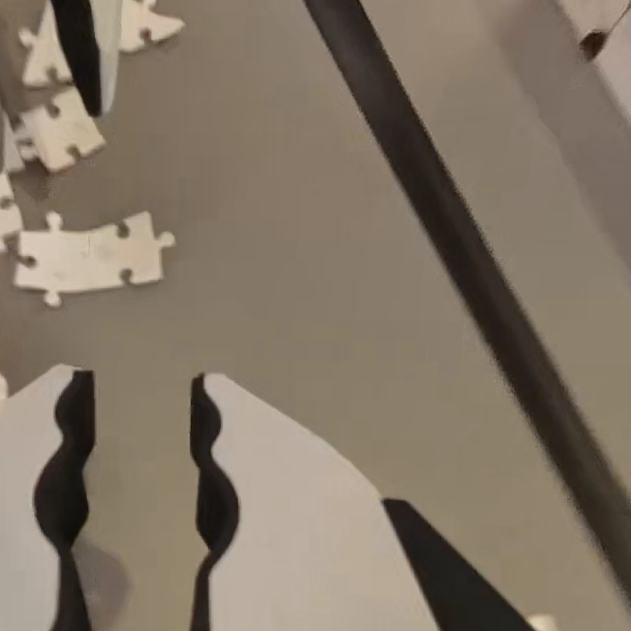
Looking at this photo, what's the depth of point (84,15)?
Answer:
184 millimeters.
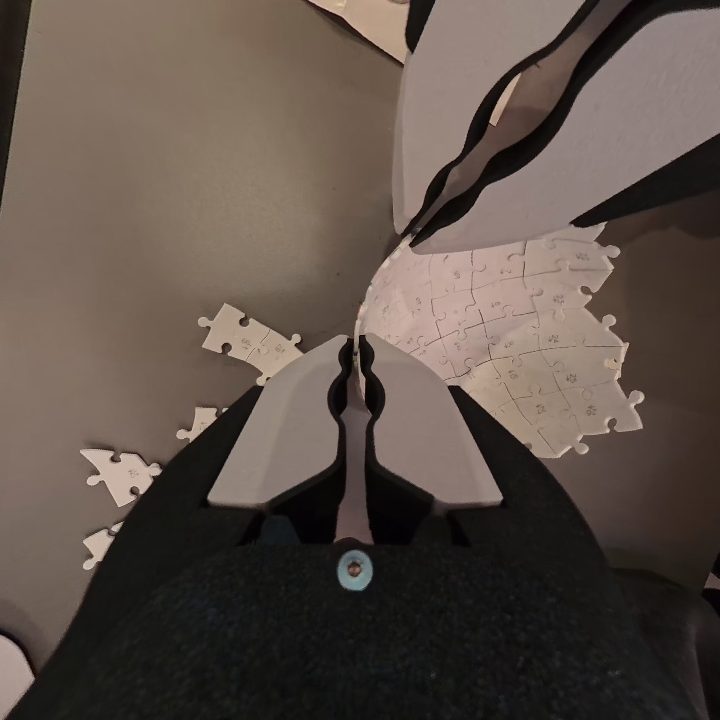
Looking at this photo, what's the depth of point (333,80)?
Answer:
169 millimeters.
